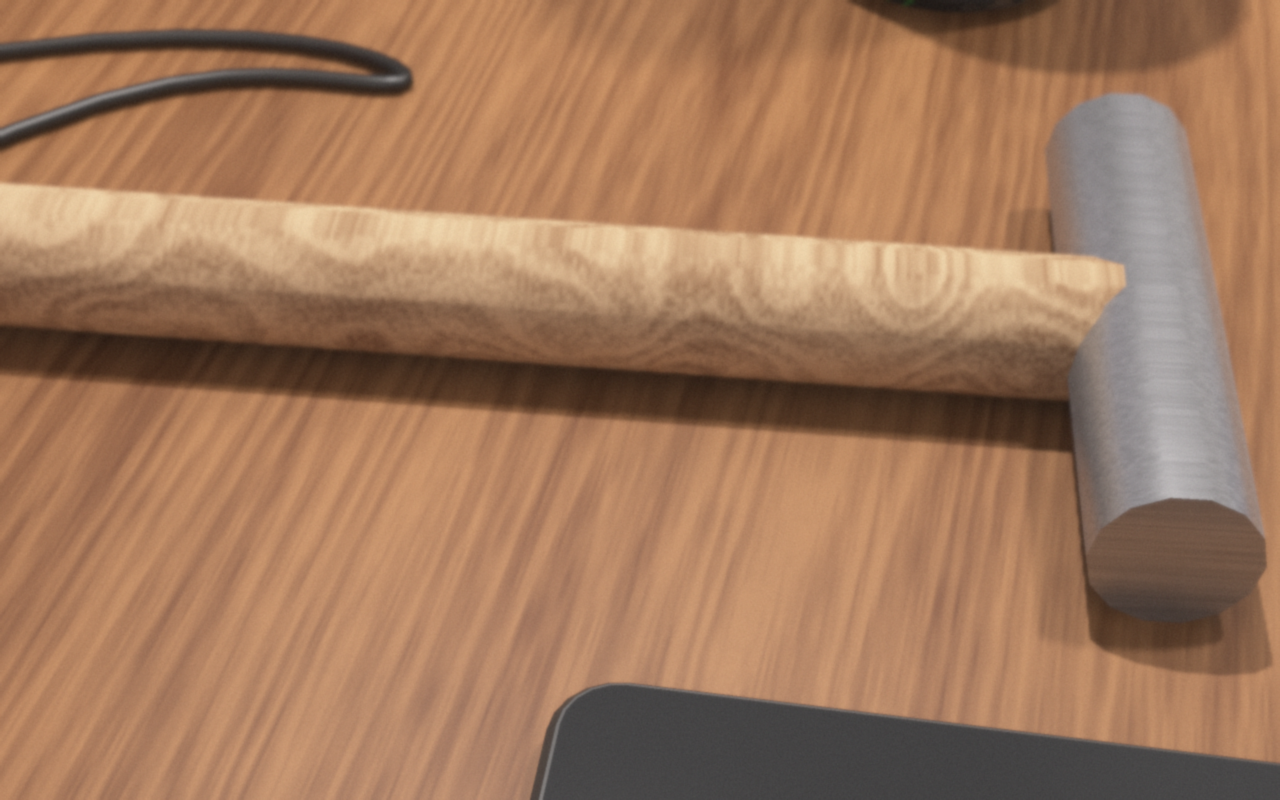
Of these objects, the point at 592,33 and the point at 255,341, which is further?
the point at 592,33

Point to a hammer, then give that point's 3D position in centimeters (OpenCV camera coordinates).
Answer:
(748,318), at (1.8, -1.4, 34.6)

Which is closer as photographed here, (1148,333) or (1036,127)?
(1148,333)

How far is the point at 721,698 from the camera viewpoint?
298 millimetres

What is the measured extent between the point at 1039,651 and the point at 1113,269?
0.070m

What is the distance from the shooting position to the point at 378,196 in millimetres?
404

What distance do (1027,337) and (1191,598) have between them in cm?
5.2

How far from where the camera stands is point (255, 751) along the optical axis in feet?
0.983

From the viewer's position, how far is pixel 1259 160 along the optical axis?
16.47 inches

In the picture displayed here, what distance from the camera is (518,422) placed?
35.4 cm

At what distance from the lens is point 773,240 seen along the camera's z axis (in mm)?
353

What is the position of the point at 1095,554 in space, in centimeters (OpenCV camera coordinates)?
(6.9, 2.3, 31.4)

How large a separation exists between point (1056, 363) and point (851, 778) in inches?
3.61

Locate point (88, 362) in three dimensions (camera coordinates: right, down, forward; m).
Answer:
(-0.097, -0.007, 0.365)

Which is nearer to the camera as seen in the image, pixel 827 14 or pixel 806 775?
pixel 806 775

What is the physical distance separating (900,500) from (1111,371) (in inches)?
1.58

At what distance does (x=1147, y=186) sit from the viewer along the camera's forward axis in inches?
14.36

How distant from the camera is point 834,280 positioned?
0.346m
